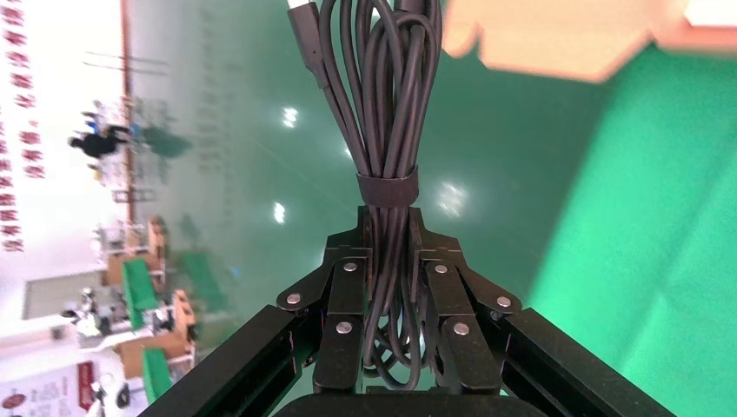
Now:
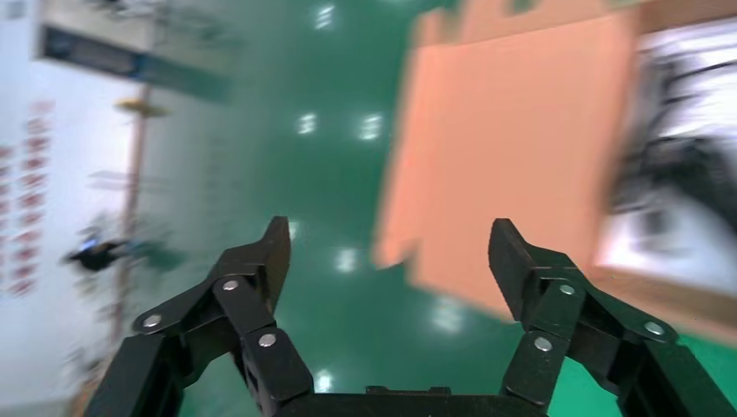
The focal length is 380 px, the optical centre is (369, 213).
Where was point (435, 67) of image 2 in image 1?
out of view
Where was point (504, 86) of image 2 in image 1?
out of view
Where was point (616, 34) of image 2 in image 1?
out of view
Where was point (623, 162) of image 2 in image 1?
out of view
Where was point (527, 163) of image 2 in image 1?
out of view
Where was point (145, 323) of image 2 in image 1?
on the gripper
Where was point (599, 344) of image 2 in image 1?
on the gripper
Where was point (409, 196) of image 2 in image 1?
out of view
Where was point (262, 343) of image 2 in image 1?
on the gripper
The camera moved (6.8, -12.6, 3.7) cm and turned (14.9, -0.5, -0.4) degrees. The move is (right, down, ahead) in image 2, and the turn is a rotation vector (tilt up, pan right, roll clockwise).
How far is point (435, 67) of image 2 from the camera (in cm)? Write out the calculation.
Same point in image 1: out of view, so can't triangulate
Estimated depth ≈ 38.7 cm
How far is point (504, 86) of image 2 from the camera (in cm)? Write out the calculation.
Same point in image 1: out of view, so can't triangulate
Estimated depth ≈ 32.7 cm
